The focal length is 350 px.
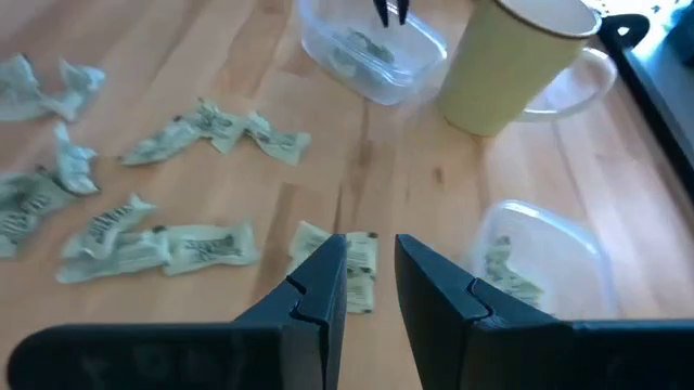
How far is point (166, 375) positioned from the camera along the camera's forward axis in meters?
0.036

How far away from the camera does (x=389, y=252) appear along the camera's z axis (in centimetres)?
25.4

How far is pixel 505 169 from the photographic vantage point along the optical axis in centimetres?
32.9

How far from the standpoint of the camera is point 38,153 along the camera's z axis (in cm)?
24.1

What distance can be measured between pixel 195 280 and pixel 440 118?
0.263 metres

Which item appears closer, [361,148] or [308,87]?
[361,148]

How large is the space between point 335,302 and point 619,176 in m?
0.407

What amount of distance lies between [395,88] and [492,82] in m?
0.086

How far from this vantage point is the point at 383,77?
1.058ft

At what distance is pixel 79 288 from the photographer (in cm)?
19.9

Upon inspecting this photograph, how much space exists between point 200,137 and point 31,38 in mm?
180

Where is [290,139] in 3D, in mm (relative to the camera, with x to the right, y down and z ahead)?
(-44, -43, 287)

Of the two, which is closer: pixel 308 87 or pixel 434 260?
pixel 434 260

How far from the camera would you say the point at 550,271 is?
25.6 centimetres

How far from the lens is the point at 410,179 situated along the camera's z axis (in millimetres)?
297

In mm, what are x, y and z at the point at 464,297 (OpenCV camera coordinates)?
(23, 20, 69)

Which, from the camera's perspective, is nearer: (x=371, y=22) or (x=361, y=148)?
(x=361, y=148)

